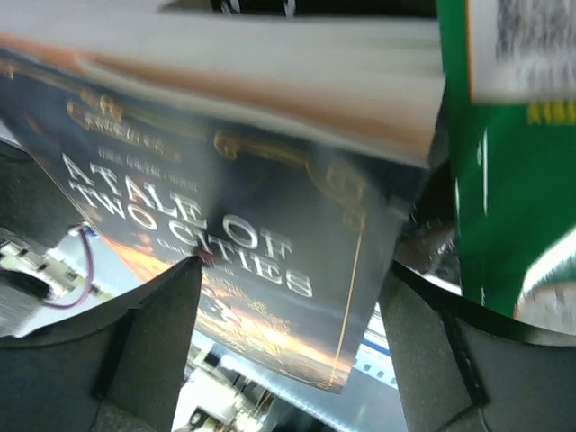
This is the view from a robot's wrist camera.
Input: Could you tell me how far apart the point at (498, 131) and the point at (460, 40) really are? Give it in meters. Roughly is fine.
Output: 0.02 m
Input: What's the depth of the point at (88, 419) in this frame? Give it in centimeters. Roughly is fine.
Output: 7 cm
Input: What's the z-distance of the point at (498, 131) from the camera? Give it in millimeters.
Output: 69 mm
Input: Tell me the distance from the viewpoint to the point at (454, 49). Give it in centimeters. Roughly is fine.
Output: 6 cm
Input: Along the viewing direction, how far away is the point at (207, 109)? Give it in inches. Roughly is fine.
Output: 3 in
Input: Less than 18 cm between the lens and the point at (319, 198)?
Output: yes
